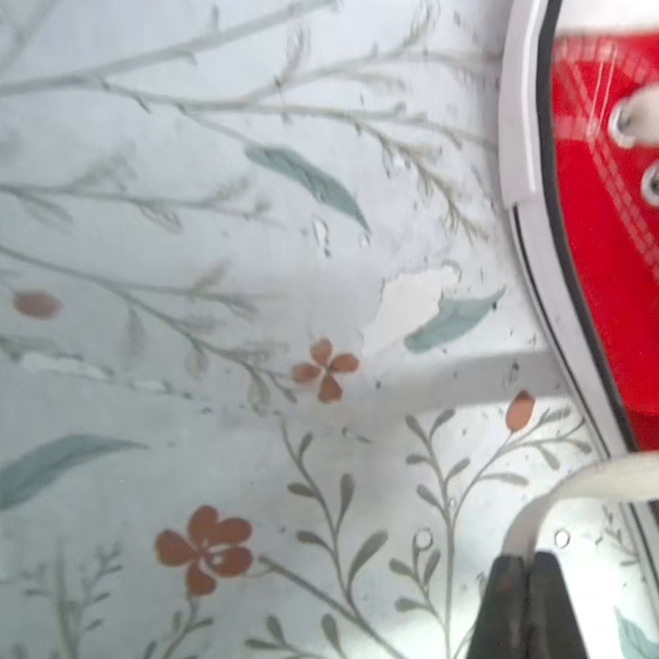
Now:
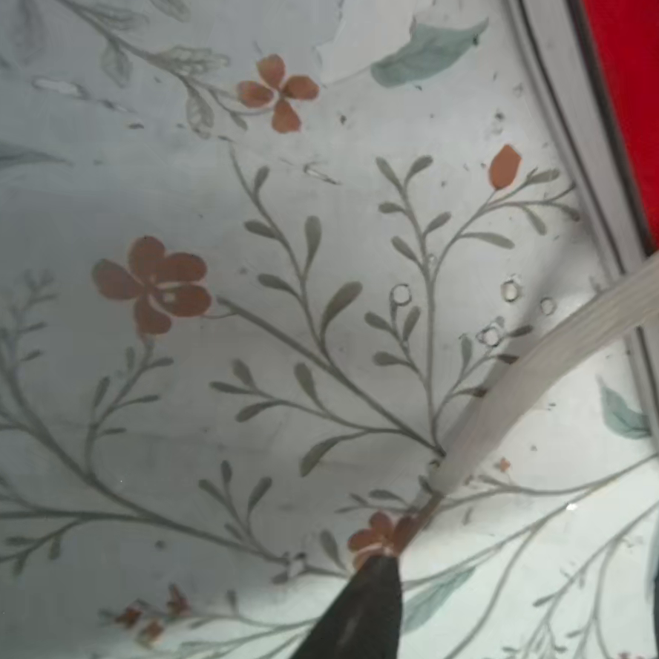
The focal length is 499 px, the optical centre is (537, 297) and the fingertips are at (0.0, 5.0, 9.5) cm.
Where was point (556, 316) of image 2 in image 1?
[570, 547]
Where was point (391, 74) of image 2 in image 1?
[421, 342]
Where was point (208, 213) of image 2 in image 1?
[257, 479]
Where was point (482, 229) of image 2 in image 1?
[500, 470]
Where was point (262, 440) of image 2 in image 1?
out of view
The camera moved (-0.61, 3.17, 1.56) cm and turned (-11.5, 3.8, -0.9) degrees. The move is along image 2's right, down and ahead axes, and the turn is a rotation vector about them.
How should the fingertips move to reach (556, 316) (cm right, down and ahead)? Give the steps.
Match in image 1: (570, 547)
Lens distortion: small, but non-square pixels can throw off triangulation
Depth by eye: about 13.3 cm
Right of the camera = (x - centre x) * depth / focal length = (556 - 537) * 13.3 / 499 = 0.5 cm
Down from the camera = (y - centre y) * depth / focal length = (316 - 297) * 13.3 / 499 = 0.5 cm
From the fingertips = (right, down, depth) - fingertips = (0.5, 0.5, 13.3) - (0.0, 5.0, 9.5) = (0.5, -4.5, 3.8) cm
Would the fingertips close on that exact spot? no
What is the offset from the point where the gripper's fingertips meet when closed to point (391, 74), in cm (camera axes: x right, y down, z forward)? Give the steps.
Match in image 1: (421, 342)
Lens distortion: small, but non-square pixels can throw off triangulation
Depth by eye: about 11.3 cm
Right of the camera: about -3.3 cm
Down from the camera: about -4.7 cm
From the fingertips = (right, down, depth) - fingertips = (-3.3, -4.7, 11.3) - (0.0, 5.0, 9.5) = (-3.3, -9.7, 1.8) cm
Would the fingertips close on that exact spot? no
